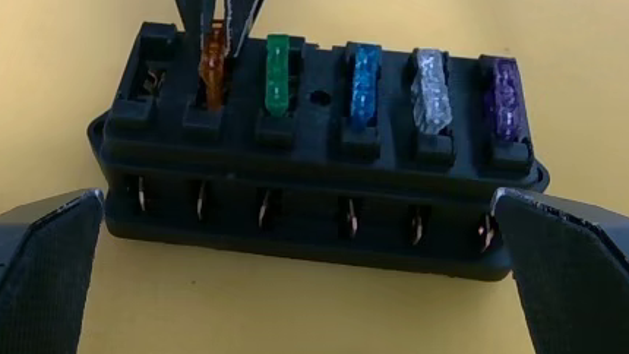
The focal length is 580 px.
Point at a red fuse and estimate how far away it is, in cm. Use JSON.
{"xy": [212, 53], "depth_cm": 12.4}
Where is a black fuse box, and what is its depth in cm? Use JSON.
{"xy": [236, 177], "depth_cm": 12.2}
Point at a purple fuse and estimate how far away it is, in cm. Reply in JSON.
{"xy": [505, 94], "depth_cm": 12.2}
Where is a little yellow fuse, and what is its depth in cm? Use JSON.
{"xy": [278, 43], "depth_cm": 12.6}
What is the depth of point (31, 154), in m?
0.15
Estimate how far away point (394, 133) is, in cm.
12.3
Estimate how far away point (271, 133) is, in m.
0.12
